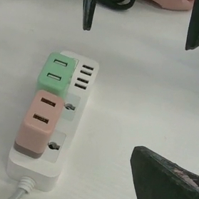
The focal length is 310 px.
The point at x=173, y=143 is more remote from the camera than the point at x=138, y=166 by 216 millimeters.
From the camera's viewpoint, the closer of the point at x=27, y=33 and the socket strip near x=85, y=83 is the socket strip near x=85, y=83.
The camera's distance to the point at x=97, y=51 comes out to 417 millimeters.
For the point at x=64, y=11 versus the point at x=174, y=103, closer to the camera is the point at x=174, y=103.
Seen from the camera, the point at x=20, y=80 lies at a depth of 352 millimeters.
